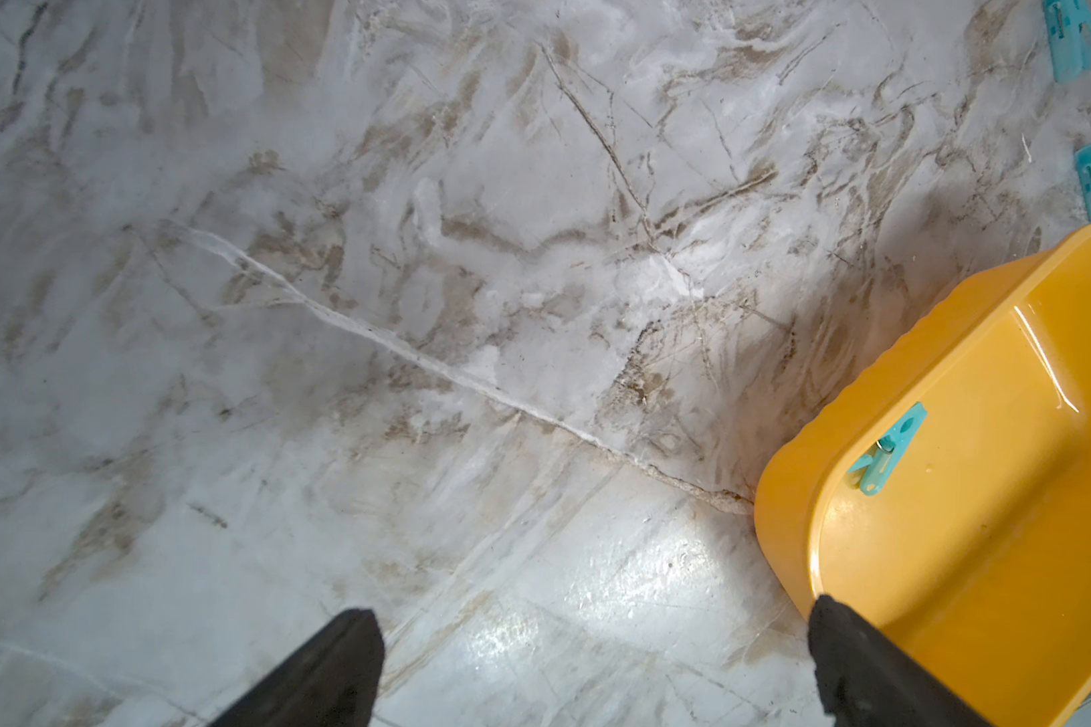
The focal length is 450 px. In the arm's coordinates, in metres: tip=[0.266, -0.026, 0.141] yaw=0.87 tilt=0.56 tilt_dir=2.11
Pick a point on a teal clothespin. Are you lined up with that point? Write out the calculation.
Teal clothespin: at (1078, 44)
Spot straight below the gripper: (544, 496)
Error right in the picture ≈ 0.326 m
Error up in the picture ≈ 0.251 m
Picture right, in the arm's axes = (cos(yaw), sin(yaw)) = (cos(0.87), sin(0.87)) = (0.645, 0.764)
Picture up, in the arm's axes = (-sin(yaw), cos(yaw)) = (-0.764, 0.645)
Move = error right · picture right + error up · picture up = 0.326 · (0.645, 0.764) + 0.251 · (-0.764, 0.645) = (0.019, 0.411) m
New position = tip + move = (0.266, -0.026) + (0.019, 0.411) = (0.285, 0.385) m
Distance to move = √(0.019² + 0.411²) = 0.411 m
Lined up (within 0.02 m)? 0.411 ≥ 0.02, so no
